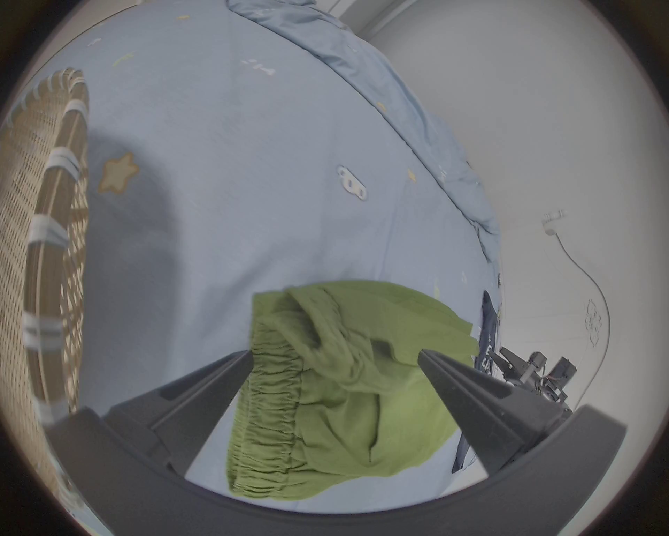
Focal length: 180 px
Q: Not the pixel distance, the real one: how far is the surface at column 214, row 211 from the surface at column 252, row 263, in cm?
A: 4.9 cm.
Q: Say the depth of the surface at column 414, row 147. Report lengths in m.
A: 0.369 m.
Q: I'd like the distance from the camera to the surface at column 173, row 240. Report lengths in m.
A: 0.095 m.
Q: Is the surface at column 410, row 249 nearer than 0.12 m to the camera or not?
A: No.
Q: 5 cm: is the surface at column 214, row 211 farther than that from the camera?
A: Yes.
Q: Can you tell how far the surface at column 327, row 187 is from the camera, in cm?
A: 18.4 cm.
